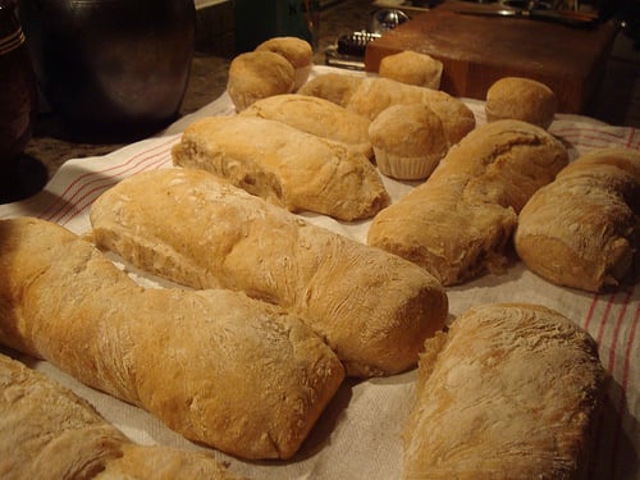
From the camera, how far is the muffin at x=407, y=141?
around 86.8 centimetres
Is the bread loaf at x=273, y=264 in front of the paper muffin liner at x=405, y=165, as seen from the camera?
yes
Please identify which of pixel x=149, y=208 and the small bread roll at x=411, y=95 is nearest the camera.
pixel x=149, y=208
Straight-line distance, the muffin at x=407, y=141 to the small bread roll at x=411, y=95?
around 10.9 centimetres
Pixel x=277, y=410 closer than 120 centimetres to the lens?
yes
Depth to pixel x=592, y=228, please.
around 75.4 centimetres
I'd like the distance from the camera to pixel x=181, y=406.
around 63.7 centimetres
